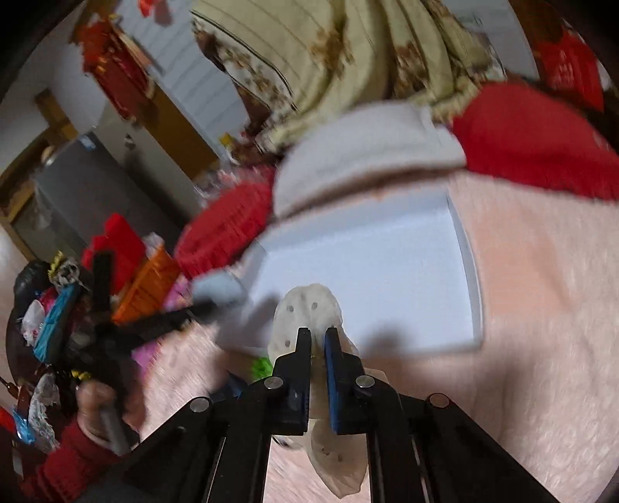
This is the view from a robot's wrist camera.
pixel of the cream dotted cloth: (306, 310)
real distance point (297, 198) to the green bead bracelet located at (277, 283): no green bead bracelet in this image
